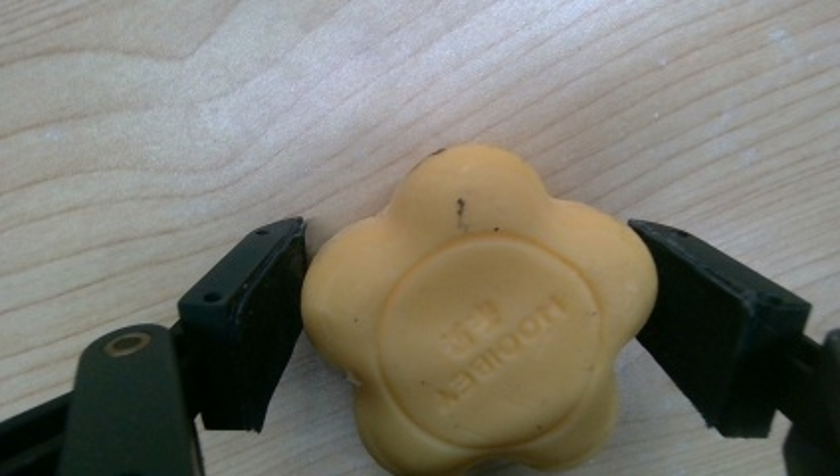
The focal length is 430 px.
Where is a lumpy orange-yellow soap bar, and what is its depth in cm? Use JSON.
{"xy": [480, 292], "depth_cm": 6.5}
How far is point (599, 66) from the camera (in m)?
0.10
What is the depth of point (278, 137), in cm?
9.9
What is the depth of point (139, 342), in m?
0.06
